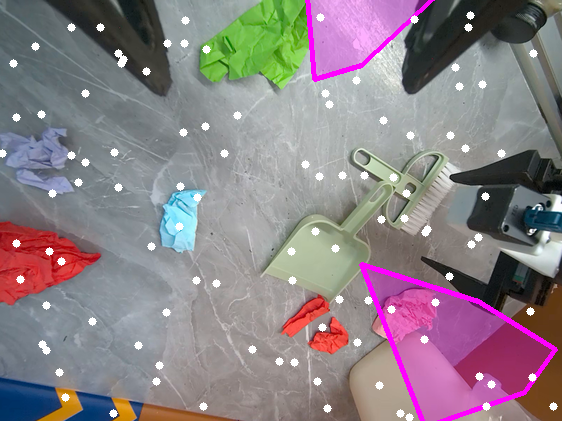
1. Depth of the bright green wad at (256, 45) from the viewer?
8.7 inches
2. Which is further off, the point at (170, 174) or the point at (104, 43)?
the point at (170, 174)
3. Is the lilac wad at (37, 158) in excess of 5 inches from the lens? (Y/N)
Y
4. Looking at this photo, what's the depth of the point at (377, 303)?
16.1 inches
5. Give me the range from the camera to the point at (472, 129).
12.0 inches
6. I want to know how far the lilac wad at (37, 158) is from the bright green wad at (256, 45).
8.7 inches
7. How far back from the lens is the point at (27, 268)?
9.6 inches
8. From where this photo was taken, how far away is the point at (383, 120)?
11.0 inches
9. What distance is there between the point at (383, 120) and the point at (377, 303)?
11.4 inches
